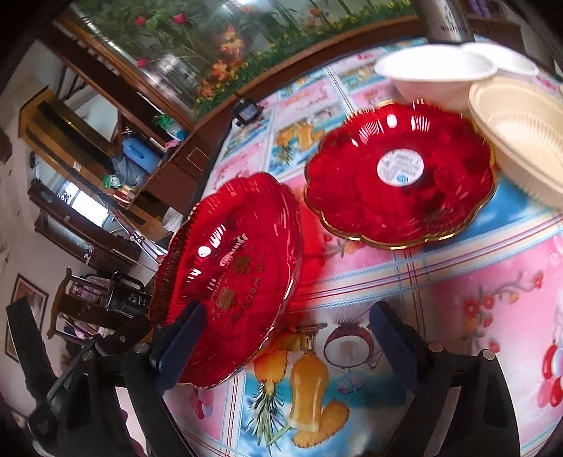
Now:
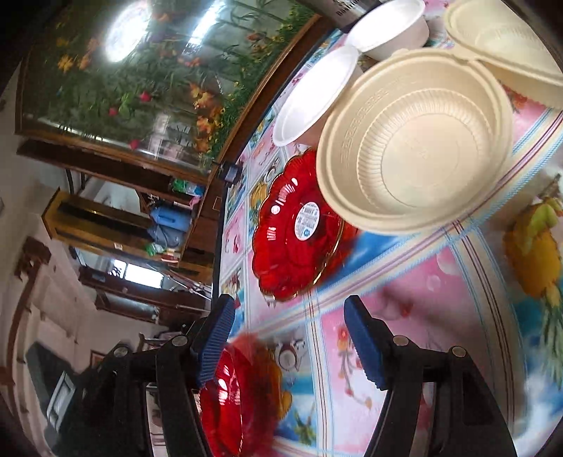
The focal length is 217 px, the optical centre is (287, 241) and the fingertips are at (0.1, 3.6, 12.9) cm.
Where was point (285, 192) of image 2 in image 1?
[369, 130]
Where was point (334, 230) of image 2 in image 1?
[450, 186]
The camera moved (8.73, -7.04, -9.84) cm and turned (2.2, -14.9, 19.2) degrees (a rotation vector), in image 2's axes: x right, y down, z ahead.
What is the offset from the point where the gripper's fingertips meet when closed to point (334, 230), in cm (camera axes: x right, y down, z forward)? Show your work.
In image 1: (450, 186)
Lens distortion: too large to triangulate
Depth ≈ 19.3 cm
Right of the camera = (x − centre x) × depth ÷ focal length = (334 − 287) × 19.3 ÷ 217 = 4.2 cm
Down from the camera = (y − centre y) × depth ÷ focal length = (230 − 241) × 19.3 ÷ 217 = -1.0 cm
Offset = (right, down, depth) − fingertips = (4.2, -1.0, 19.3) − (0.1, 3.6, 12.9) = (4.1, -4.6, 6.4) cm
Between the fingers? no
